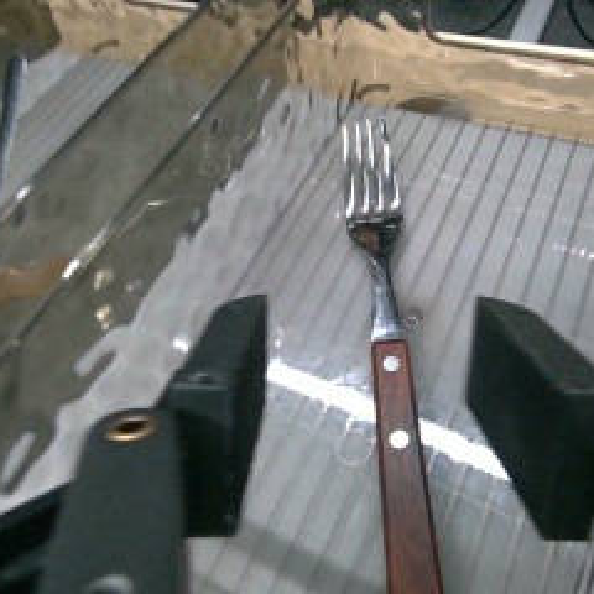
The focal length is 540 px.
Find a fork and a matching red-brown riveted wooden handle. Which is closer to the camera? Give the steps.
Fork: pixel (372, 191), depth ≈ 24.3 cm
Matching red-brown riveted wooden handle: pixel (409, 538), depth ≈ 14.8 cm
Depths: 14.8 < 24.3
Closer to the camera: matching red-brown riveted wooden handle
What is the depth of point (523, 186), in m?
0.23
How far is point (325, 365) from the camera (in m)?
0.20
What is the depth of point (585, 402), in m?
0.07
